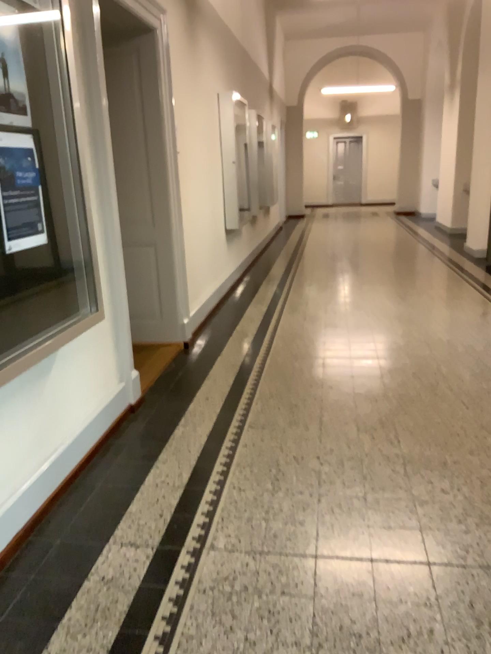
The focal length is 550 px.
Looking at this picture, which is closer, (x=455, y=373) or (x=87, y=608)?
(x=87, y=608)

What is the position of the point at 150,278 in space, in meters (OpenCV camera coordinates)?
(-0.76, -0.37, 4.36)

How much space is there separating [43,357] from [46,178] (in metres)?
0.74

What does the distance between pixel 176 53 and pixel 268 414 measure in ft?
9.84

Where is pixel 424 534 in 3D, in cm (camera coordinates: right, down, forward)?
(69, 81, 213)

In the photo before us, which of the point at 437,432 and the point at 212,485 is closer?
the point at 212,485

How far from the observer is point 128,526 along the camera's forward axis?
2.24m

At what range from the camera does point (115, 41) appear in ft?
12.7

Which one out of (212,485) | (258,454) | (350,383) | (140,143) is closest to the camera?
(212,485)

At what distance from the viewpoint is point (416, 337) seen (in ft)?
14.8

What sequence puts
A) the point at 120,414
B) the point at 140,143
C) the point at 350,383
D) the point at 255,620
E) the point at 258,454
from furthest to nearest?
the point at 140,143, the point at 350,383, the point at 120,414, the point at 258,454, the point at 255,620

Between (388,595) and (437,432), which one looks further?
(437,432)

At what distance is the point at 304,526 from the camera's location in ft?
7.19

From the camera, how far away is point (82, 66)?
8.66 feet

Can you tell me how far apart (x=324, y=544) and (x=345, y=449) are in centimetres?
76

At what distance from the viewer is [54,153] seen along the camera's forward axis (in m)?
2.30

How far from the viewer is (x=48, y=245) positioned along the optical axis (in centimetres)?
228

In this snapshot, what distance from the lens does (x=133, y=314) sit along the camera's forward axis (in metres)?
4.43

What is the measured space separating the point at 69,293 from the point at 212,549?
48.6 inches

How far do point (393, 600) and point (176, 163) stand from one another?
3.45 meters

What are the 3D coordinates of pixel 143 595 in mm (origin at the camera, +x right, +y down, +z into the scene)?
(-349, 913, 1859)

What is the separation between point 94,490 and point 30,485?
1.12ft

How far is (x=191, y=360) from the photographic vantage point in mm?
4242
